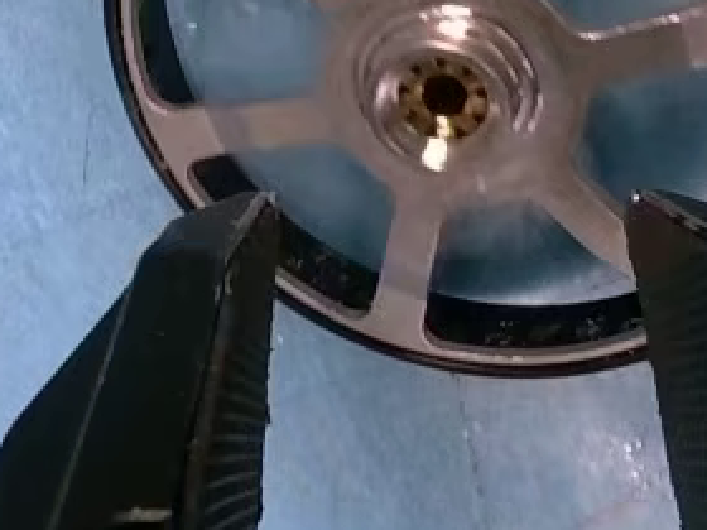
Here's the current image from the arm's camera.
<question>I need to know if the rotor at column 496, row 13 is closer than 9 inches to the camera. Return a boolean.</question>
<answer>True</answer>
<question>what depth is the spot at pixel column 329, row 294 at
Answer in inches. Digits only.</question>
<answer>5.4</answer>
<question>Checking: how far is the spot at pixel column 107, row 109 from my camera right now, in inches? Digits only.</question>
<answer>5.6</answer>
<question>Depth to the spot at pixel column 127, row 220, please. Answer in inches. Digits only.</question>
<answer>5.9</answer>
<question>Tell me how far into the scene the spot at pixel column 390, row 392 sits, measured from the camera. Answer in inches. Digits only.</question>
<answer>6.0</answer>
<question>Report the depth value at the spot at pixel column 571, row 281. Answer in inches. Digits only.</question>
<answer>5.5</answer>
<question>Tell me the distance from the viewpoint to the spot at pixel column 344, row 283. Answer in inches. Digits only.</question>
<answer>5.5</answer>
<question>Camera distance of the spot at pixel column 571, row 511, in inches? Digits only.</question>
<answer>6.2</answer>
